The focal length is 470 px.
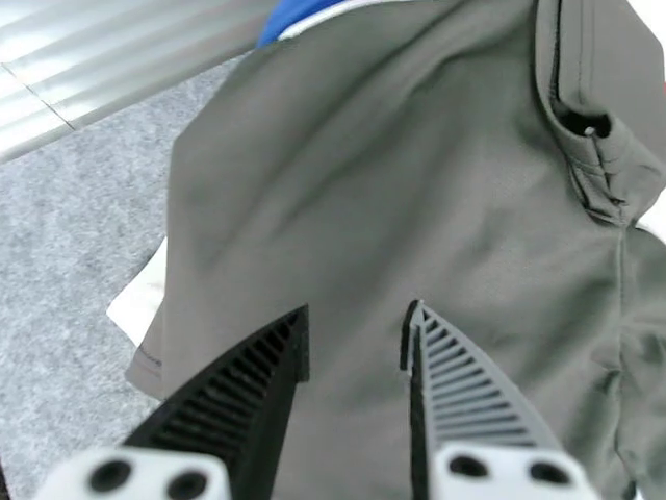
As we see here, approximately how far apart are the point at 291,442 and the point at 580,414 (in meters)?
0.14

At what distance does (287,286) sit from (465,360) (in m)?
0.13

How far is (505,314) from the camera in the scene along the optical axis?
230 mm

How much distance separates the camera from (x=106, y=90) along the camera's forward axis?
248 mm

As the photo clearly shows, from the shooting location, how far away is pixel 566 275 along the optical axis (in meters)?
0.23

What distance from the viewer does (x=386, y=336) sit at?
225mm

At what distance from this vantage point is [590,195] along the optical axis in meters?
0.23

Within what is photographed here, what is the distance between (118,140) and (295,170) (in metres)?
0.10

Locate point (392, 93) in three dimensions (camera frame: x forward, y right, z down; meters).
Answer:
(0.234, 0.033, -0.075)

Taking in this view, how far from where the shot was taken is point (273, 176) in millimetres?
230

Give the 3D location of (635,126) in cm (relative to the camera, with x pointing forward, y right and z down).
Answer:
(23.6, 15.4, -5.9)

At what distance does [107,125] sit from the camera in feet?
0.81

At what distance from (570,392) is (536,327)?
0.03 m

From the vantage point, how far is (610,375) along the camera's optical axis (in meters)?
0.23
